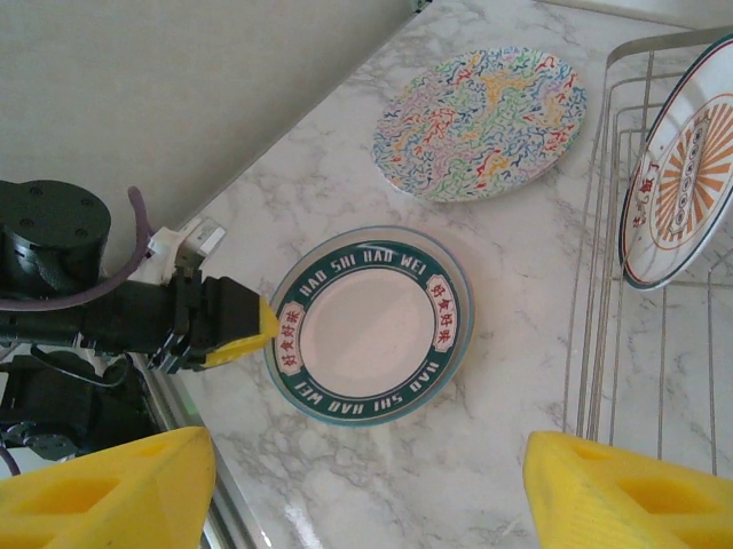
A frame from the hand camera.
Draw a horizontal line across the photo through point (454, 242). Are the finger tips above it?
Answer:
No.
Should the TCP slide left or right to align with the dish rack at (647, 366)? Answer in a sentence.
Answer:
To line up with the dish rack at (647, 366), the gripper must shift right.
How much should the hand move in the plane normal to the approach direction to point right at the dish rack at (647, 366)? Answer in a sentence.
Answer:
Aligning the claw with the dish rack at (647, 366) in the gripper frame takes 22.3 cm right and 14.2 cm down.
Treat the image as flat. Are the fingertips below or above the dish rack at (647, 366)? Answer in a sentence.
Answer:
In the image, the fingertips are below the dish rack at (647, 366).
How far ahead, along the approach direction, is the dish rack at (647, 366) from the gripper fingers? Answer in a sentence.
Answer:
The dish rack at (647, 366) lies ahead of the gripper tips, along the gripper axis, by 22.9 cm.
